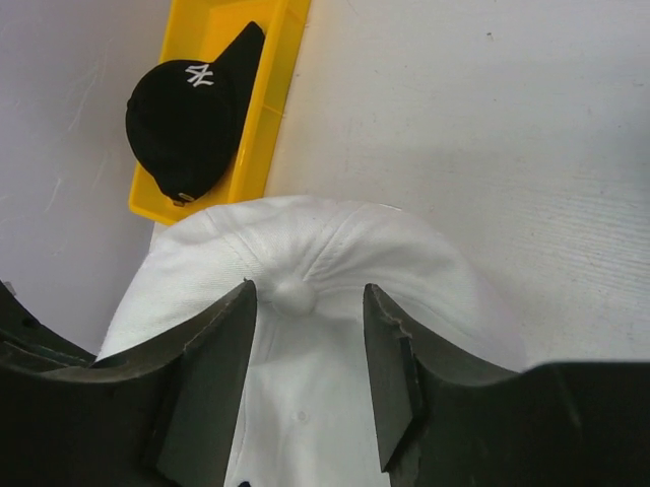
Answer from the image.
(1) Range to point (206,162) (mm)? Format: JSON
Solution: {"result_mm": 545}
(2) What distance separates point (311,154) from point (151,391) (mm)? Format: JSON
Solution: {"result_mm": 469}
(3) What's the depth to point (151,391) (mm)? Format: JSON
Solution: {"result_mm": 62}
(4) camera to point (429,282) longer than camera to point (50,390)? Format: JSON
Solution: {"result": true}
